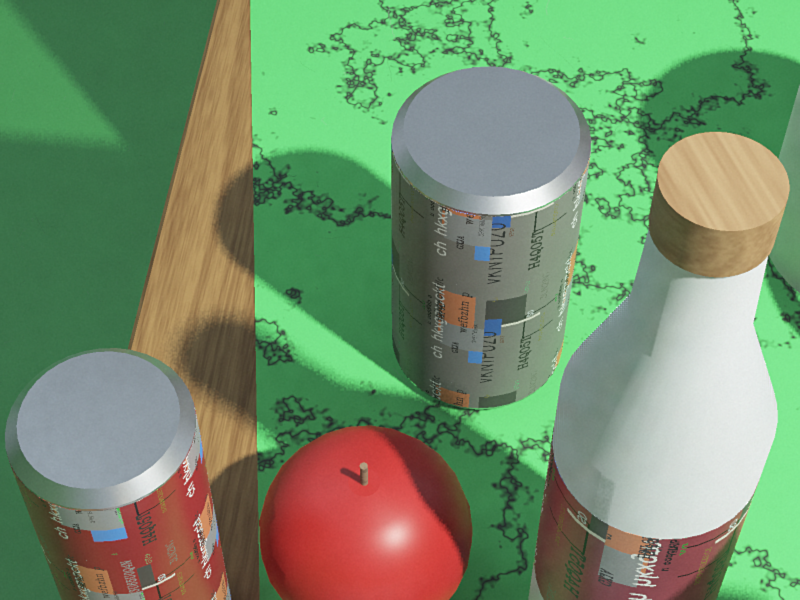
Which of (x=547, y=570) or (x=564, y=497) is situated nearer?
(x=564, y=497)

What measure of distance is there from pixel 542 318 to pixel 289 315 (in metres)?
0.115

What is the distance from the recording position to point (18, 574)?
48.35 inches

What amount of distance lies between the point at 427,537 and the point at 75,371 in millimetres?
127

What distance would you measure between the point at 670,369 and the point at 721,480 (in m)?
0.041

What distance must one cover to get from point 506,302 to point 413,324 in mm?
44

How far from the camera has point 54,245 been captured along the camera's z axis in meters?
1.423

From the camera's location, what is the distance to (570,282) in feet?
1.861

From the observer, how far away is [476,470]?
584 mm

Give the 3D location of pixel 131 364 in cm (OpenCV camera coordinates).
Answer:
(-7.6, 1.8, 45.1)

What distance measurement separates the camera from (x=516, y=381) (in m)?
0.585

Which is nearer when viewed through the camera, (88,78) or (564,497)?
(564,497)

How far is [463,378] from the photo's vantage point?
58.0cm

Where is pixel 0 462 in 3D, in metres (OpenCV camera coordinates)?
(-0.324, 0.132, 1.288)

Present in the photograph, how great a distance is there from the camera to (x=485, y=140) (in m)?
0.517

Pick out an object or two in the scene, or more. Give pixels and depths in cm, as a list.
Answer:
- bottle [669, 394]: 40.2 cm

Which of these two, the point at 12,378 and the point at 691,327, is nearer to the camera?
the point at 691,327

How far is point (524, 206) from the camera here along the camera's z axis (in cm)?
50.5
